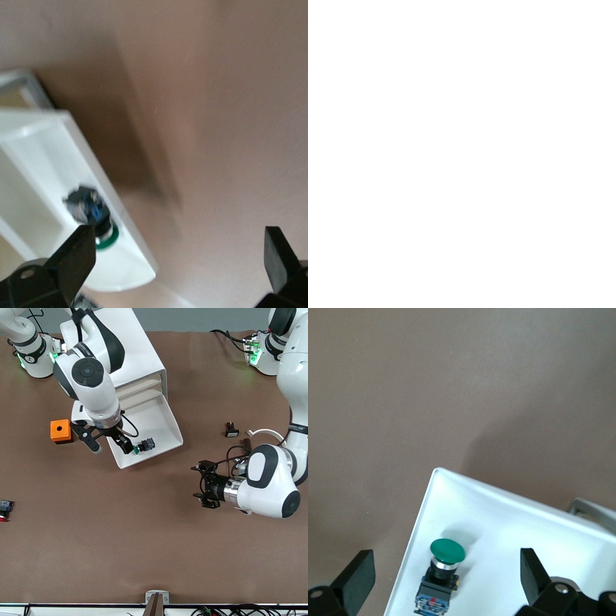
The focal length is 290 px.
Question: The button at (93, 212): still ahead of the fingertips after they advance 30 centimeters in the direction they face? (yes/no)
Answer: No.

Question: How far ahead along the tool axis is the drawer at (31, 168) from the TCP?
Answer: 28.1 centimeters along the approach axis.

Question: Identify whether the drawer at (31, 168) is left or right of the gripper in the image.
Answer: Looks like left.

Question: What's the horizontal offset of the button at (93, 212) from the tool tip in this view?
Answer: 11.5 centimeters left or so.

